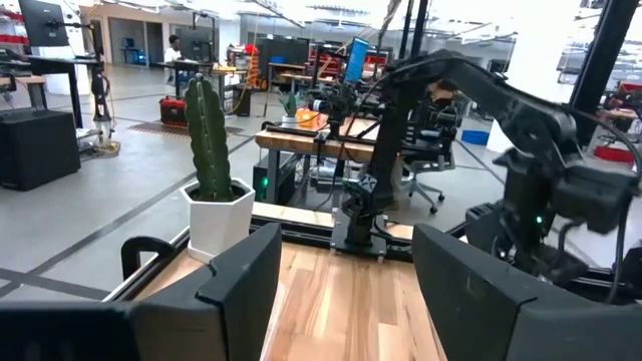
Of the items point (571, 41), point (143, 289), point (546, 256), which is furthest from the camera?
point (571, 41)

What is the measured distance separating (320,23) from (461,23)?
2.00 meters

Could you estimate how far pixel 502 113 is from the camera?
0.49 m

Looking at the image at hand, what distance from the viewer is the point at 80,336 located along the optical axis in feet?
0.11

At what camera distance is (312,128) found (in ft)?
6.69

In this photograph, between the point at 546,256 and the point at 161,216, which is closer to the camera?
the point at 546,256

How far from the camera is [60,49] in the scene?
360.0 cm

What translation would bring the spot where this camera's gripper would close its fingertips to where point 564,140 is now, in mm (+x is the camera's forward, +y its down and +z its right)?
(317, -75, 310)

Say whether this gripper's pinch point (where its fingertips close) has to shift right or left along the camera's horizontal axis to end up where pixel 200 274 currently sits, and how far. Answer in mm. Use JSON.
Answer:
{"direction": "left", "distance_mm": 36}

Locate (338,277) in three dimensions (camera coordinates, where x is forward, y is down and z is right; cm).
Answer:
(66.7, 19.4, 3.2)

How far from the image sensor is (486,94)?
511 mm

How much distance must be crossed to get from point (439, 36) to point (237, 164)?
335.0cm

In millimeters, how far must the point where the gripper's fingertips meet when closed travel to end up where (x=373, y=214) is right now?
629

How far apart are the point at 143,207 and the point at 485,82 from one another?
2.89m

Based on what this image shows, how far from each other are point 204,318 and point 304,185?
2.86m

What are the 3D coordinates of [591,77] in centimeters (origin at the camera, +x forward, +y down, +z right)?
(57.2, -18.7, 47.8)

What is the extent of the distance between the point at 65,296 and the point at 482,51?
532.2 cm

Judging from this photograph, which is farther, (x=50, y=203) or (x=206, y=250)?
(x=50, y=203)

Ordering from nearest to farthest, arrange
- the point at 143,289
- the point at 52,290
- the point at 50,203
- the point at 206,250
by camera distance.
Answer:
the point at 143,289 → the point at 206,250 → the point at 52,290 → the point at 50,203

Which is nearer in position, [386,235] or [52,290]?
[386,235]

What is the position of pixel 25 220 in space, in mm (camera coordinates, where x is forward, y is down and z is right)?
(2360, 274, -2186)

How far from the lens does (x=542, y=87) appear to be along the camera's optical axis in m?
4.60

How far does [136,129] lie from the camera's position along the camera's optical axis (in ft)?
16.28

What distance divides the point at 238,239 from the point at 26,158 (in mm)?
3163

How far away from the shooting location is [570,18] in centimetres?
428.2

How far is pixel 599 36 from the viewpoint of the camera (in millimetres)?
555

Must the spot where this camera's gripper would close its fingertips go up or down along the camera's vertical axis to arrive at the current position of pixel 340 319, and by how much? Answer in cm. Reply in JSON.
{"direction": "down", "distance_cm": 21.6}
